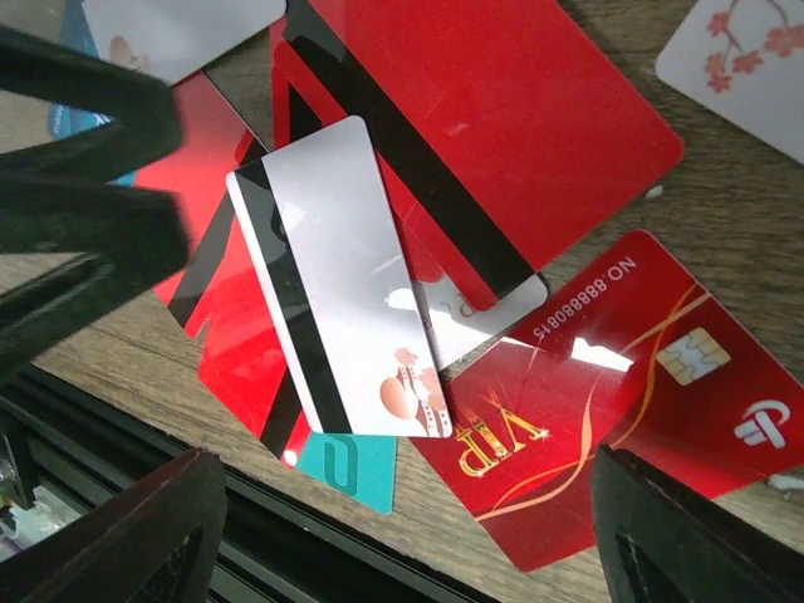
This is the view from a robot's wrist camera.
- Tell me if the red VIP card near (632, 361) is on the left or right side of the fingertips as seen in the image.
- right
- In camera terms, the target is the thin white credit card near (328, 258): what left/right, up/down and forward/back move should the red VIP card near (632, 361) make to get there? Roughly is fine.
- left by 69 mm, up by 25 mm, forward by 33 mm
